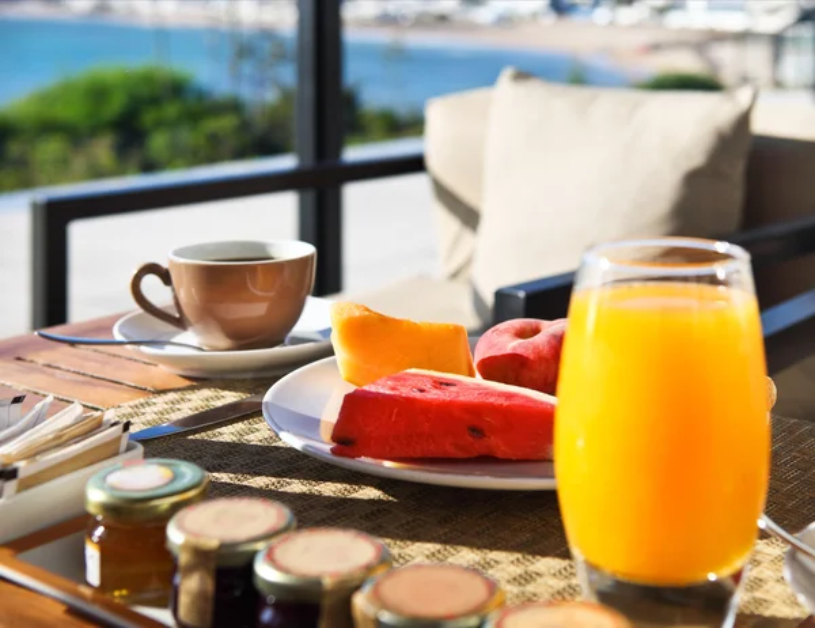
> ok so the watermelon slice at pixel (443, 417) and the coffee cup, which one is further away from the camera in this shot
The coffee cup sits farther back.
> Estimate the physical length of the coffee cup from the picture. In feet, please.
Somewhere around 0.4 ft.
> What's the depth of the beige cushion at pixel (601, 173) in this frame (feet)?
Roughly 7.3 ft.
